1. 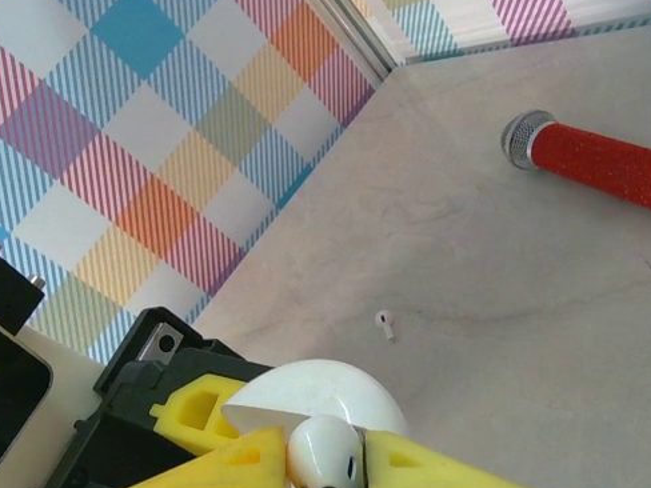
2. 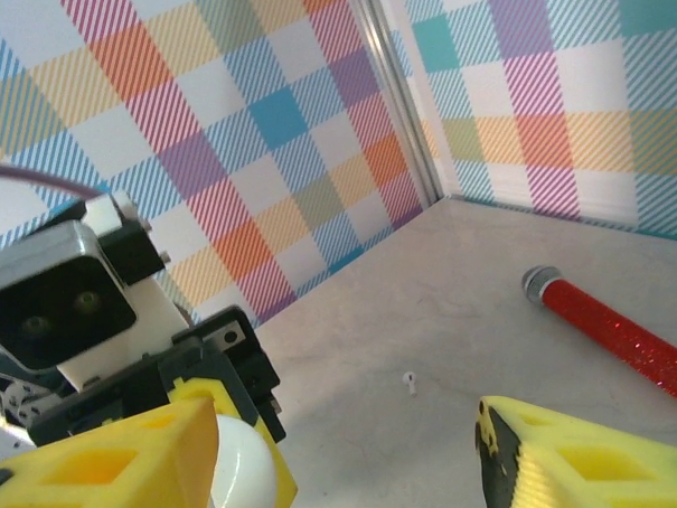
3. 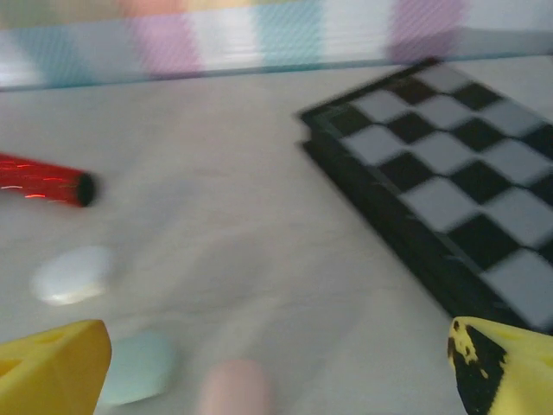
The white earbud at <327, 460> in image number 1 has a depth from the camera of 3.1 inches.
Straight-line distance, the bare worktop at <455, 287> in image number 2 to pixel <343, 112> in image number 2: 16.2 inches.
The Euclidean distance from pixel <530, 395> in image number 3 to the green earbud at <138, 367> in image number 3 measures 8.9 inches.
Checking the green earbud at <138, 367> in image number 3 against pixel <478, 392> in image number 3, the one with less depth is pixel <478, 392> in image number 3.
